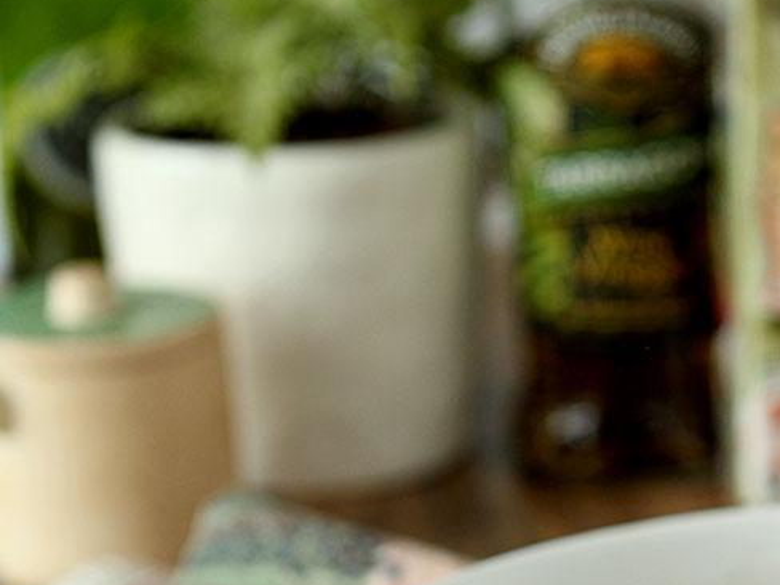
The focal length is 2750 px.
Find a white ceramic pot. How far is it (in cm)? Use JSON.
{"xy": [315, 290], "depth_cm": 72.0}
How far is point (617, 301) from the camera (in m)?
0.71
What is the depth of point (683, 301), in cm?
71.6
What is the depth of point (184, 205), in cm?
71.4
